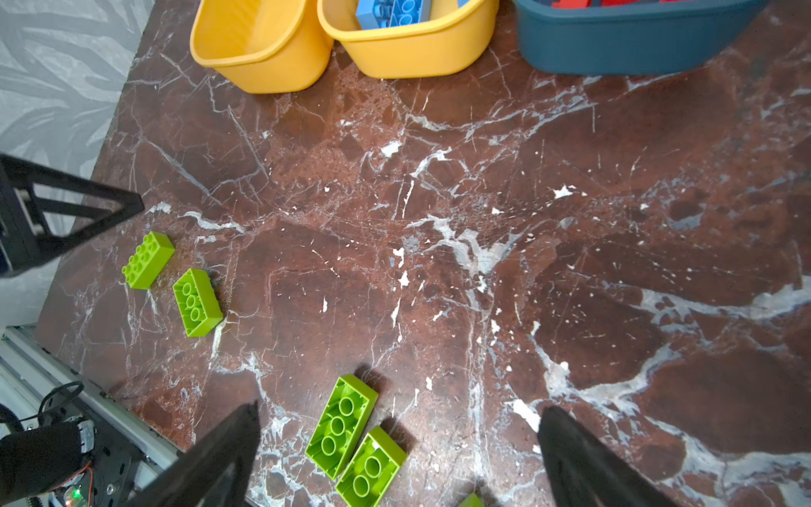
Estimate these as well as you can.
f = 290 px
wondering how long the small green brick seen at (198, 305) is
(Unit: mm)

72 millimetres

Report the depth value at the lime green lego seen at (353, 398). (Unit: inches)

9.0 inches

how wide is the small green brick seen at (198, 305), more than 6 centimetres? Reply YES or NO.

NO

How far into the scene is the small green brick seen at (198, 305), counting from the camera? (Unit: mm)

314 millimetres

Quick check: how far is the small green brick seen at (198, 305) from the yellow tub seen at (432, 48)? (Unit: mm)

333 millimetres

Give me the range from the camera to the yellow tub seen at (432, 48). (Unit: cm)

23.8 centimetres

